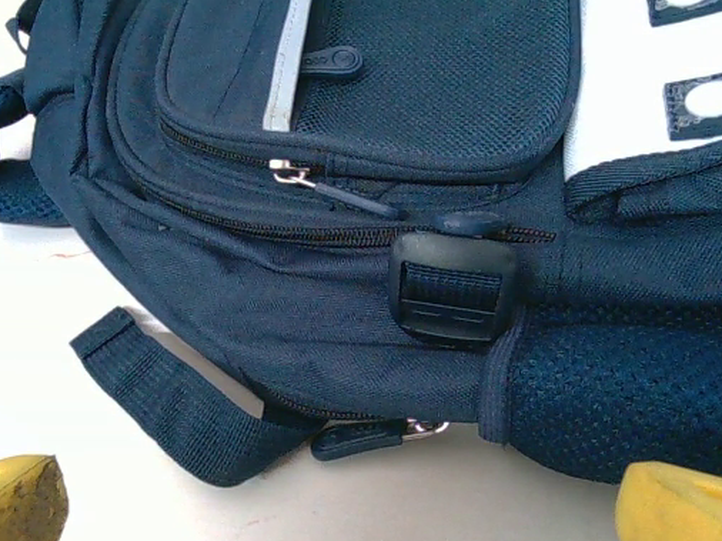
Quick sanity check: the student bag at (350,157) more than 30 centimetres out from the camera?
No.
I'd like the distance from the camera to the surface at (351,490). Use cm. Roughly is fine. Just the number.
17
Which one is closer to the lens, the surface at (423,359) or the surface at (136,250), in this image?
surface at (423,359)
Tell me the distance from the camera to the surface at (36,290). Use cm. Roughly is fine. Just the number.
24
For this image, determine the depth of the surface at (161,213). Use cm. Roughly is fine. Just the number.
20
